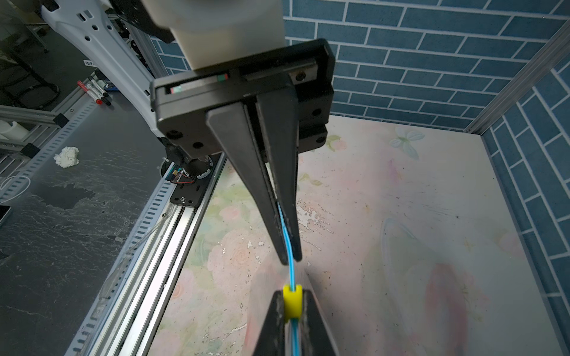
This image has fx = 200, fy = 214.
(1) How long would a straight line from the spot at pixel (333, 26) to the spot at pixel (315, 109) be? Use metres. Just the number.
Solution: 0.490
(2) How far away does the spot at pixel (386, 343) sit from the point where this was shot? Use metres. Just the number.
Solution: 0.351
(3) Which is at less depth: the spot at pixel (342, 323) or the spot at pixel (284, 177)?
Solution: spot at pixel (284, 177)
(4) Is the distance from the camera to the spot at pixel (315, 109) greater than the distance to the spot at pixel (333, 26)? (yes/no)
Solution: no
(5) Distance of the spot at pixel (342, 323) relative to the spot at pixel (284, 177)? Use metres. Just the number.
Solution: 0.371
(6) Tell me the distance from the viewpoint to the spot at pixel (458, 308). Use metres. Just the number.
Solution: 0.377
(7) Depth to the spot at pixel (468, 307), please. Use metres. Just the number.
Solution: 0.378
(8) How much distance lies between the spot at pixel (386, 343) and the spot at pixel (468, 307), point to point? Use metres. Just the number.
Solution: 0.176
